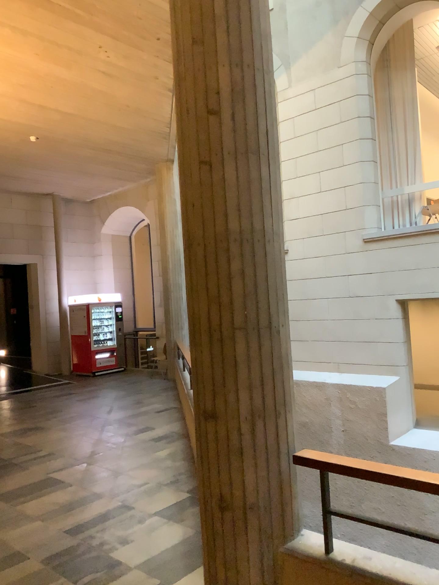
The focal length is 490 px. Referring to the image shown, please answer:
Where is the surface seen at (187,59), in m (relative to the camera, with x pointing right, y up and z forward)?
(-0.16, 1.14, 2.44)

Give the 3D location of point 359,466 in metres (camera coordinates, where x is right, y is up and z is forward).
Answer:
(0.62, -0.79, 2.15)

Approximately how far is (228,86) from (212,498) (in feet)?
6.64

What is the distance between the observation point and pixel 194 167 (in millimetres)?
2441

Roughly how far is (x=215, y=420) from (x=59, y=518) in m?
2.24

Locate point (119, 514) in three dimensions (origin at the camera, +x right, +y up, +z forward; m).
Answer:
(-0.79, -1.81, 3.87)

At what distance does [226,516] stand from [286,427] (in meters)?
0.52

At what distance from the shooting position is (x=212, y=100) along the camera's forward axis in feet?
7.87

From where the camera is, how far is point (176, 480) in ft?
14.9

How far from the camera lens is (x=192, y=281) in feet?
8.03

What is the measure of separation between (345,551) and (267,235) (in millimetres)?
1518

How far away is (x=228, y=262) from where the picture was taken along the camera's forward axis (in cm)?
237

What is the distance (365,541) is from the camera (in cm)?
233

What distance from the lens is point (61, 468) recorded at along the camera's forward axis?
16.3 feet

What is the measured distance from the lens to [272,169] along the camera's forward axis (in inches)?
96.8

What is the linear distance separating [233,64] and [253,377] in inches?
60.6

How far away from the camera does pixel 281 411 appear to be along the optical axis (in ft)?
7.93

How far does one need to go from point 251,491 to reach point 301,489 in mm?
342
